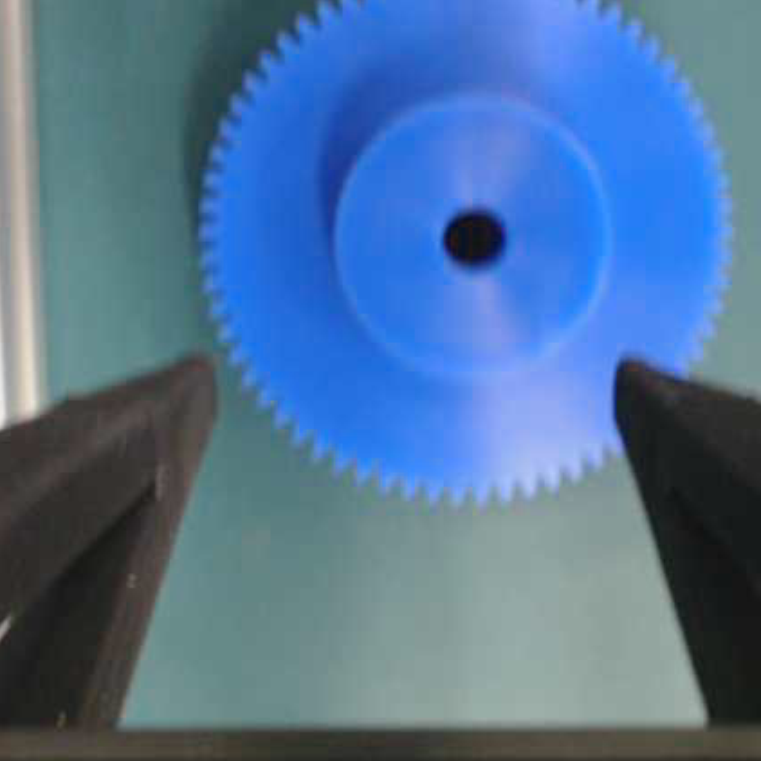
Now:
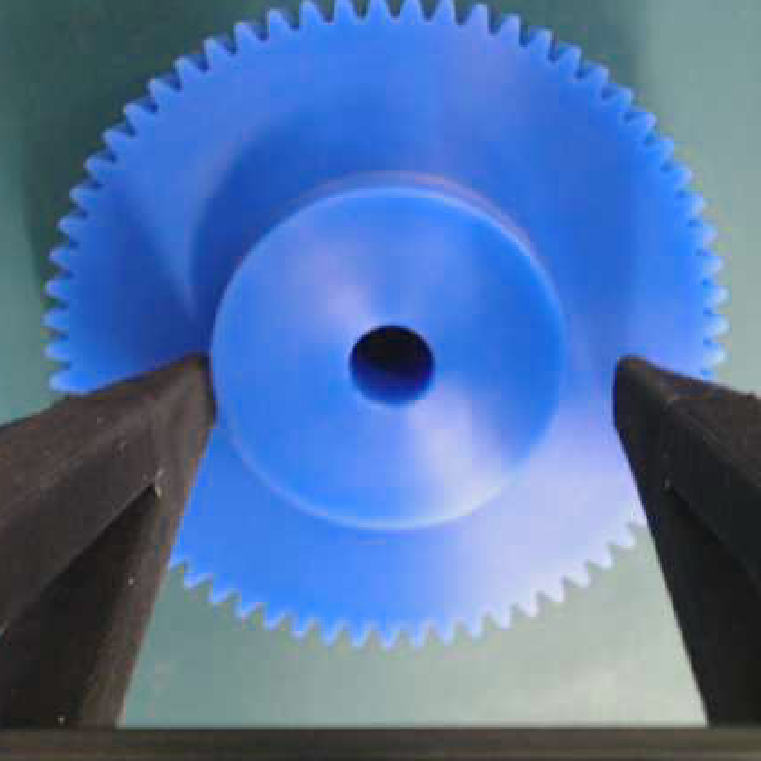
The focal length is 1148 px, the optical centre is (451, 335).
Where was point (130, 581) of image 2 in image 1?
on the gripper
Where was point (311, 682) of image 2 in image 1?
[366, 532]
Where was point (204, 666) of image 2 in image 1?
[280, 510]
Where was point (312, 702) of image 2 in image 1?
[366, 550]
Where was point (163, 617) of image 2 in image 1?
[248, 468]
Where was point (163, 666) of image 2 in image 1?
[245, 507]
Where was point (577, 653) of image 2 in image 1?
[588, 527]
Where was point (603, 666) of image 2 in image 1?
[608, 540]
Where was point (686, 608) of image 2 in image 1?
on the gripper
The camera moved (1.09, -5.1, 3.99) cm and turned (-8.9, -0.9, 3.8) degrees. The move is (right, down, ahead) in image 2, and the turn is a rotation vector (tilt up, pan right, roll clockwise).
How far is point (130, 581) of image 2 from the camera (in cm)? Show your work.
Match in image 1: it moves with the camera, so can't triangulate
Estimated depth ≈ 13.5 cm
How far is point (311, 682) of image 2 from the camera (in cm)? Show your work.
Match in image 1: (366, 532)
Lens distortion: small
Without the rotation = (366, 532) rotated by (8.9, 0.9, -3.8) degrees = (392, 356)
Parallax in y = 356 - 682 = -326 px
Pixels from centre = 356 - 335 = 21 px
Depth = (focal length · move down - pixels from centre · move ahead) / parallax = (1148 · (-5.1) - 21 · 3.99) / (-326) = (-5854.8 - 83.79) / (-326) = -5938.59 / (-326) = 18.2 cm
